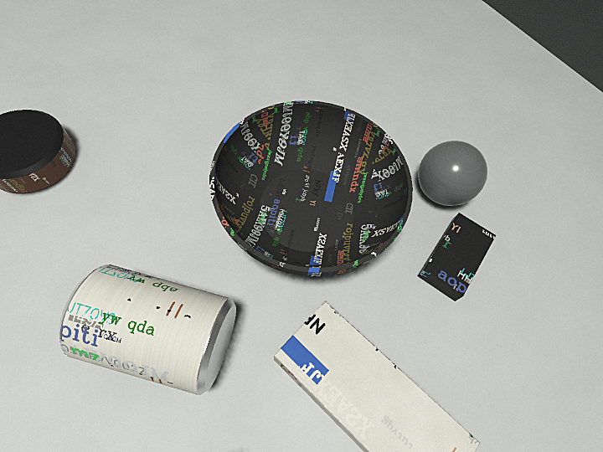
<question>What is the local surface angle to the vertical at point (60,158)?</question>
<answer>Approximately 0 degrees.</answer>
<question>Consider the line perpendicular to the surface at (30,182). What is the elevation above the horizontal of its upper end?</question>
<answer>Approximately 0 degrees.</answer>
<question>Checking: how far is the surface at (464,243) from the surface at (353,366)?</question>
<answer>Approximately 16.8 cm.</answer>
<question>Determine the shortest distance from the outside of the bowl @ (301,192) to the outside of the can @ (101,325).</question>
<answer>Approximately 3.7 cm.</answer>
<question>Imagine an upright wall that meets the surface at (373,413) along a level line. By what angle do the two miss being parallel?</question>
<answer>Approximately 90 degrees.</answer>
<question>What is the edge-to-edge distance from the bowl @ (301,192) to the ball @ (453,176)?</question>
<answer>Approximately 3.0 cm.</answer>
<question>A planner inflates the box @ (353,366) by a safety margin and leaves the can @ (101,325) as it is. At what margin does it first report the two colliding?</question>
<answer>Approximately 4.1 cm.</answer>
